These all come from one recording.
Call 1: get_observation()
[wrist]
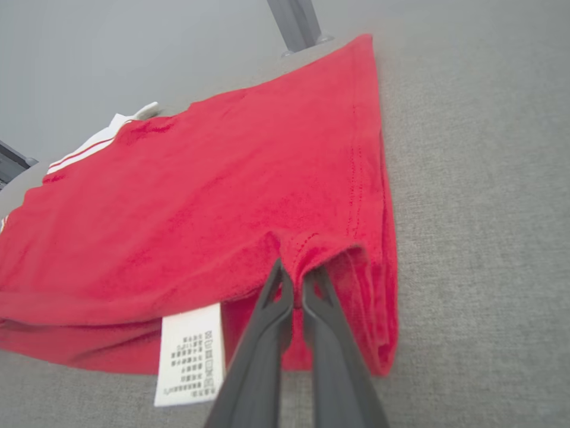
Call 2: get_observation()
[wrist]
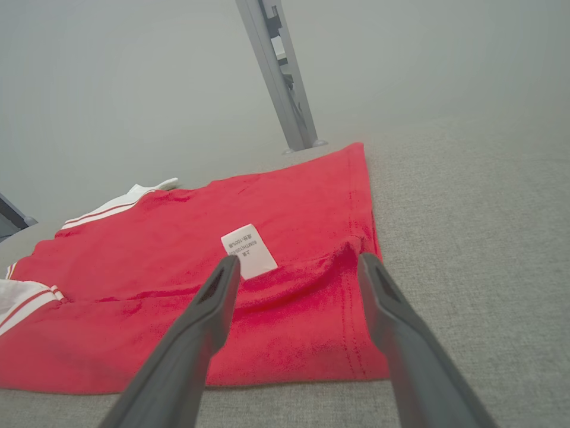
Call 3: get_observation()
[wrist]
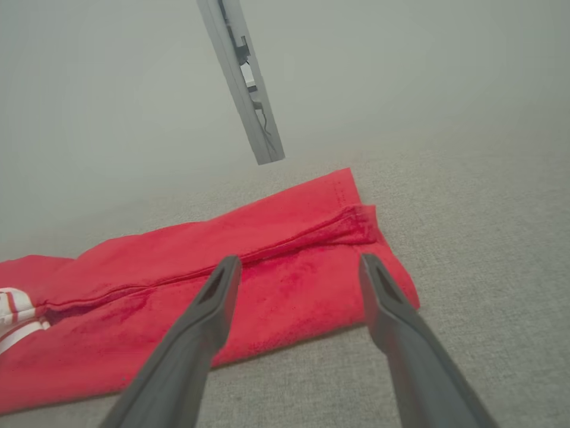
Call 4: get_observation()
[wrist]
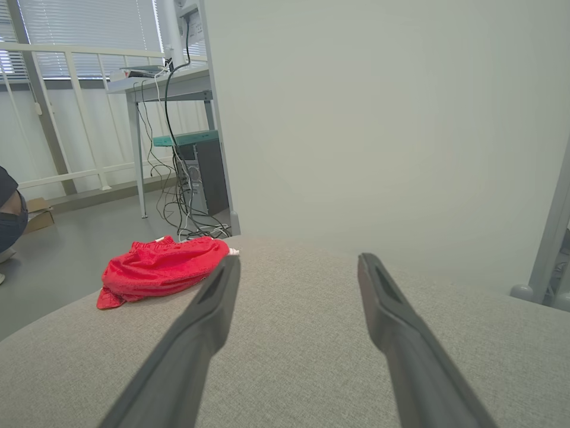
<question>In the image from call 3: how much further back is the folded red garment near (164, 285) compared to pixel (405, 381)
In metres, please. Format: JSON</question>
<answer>{"result_m": 0.147}</answer>
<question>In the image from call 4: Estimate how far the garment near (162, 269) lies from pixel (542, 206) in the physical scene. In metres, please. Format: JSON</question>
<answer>{"result_m": 0.651}</answer>
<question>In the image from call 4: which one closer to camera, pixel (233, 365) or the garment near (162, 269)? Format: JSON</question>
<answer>{"result": "pixel (233, 365)"}</answer>
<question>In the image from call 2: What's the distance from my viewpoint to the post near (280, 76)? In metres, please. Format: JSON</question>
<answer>{"result_m": 0.598}</answer>
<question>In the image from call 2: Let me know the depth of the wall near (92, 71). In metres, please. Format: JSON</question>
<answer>{"result_m": 0.646}</answer>
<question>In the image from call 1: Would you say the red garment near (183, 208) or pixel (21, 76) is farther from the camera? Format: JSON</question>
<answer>{"result": "pixel (21, 76)"}</answer>
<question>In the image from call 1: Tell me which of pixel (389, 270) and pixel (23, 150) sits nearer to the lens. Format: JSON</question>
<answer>{"result": "pixel (389, 270)"}</answer>
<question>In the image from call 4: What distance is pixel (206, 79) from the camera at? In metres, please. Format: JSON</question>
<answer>{"result_m": 1.111}</answer>
